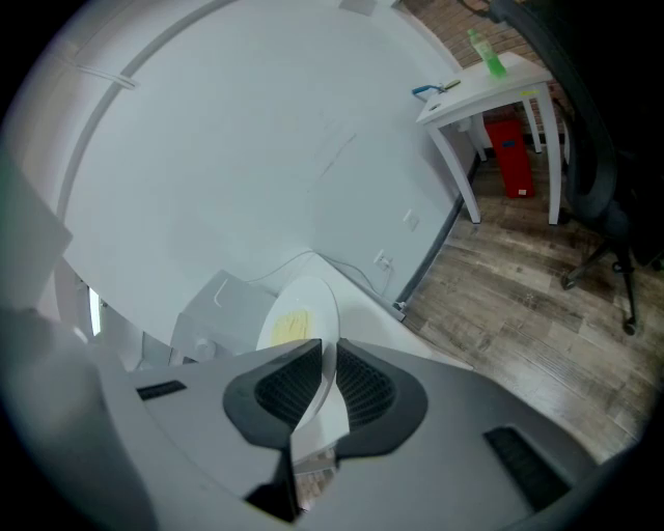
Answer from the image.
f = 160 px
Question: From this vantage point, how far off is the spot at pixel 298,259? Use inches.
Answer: About 26.2 in

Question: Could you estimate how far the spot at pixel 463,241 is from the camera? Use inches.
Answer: About 36.2 in

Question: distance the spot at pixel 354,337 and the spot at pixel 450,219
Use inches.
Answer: About 49.6 in

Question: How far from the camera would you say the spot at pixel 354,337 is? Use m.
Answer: About 0.250 m

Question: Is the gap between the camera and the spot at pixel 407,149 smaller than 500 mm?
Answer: No

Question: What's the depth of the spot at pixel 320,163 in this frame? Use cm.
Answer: About 60.9 cm

